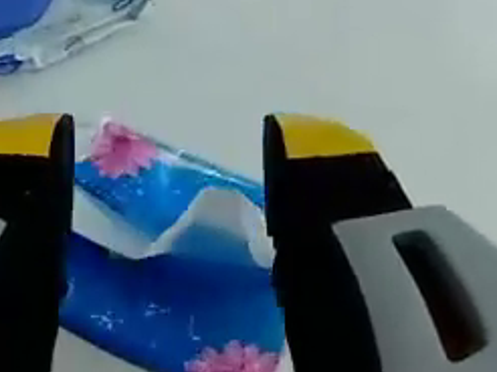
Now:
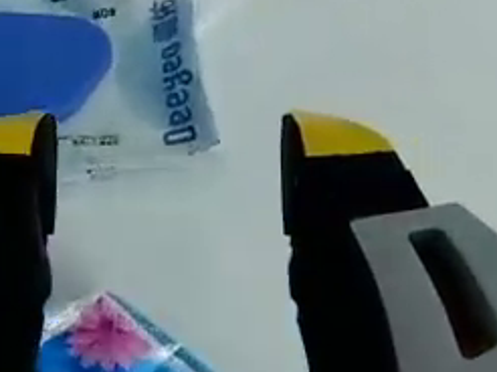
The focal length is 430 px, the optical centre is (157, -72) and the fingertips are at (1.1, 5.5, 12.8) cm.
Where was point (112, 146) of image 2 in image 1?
[76, 22]
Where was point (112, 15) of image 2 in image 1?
out of view
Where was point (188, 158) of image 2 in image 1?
[134, 21]
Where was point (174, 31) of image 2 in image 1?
out of view
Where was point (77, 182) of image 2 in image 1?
[60, 60]
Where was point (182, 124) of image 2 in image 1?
out of view
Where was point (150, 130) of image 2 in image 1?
[100, 7]
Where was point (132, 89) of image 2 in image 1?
out of view
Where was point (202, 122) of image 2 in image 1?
out of view
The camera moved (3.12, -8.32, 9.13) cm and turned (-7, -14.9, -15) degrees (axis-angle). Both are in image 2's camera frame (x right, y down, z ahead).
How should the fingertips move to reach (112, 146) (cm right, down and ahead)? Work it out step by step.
In image 1: (76, 22)
Lens distortion: too large to triangulate
Depth ≈ 19.2 cm
Right of the camera ≈ -2.2 cm
Down from the camera ≈ 10.8 cm
Offset = (right, down, depth) − fingertips = (-2.2, 10.8, 19.2) − (1.1, 5.5, 12.8) = (-3.3, 5.3, 6.4) cm
Is that point where the fingertips would close? no
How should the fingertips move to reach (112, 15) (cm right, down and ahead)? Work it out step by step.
In image 1: out of view, so can't triangulate
Depth ≈ 24.8 cm
Right of the camera = (x − centre x) × depth / focal length = (112 − 157) × 24.8 / 430 = -2.6 cm
Down from the camera = (y − centre y) × depth / focal length = (15 − (-72)) × 24.8 / 430 = 5.0 cm
Offset = (right, down, depth) − fingertips = (-2.6, 5.0, 24.8) − (1.1, 5.5, 12.8) = (-3.7, -0.5, 12.0) cm
Is that point where the fingertips would close? no
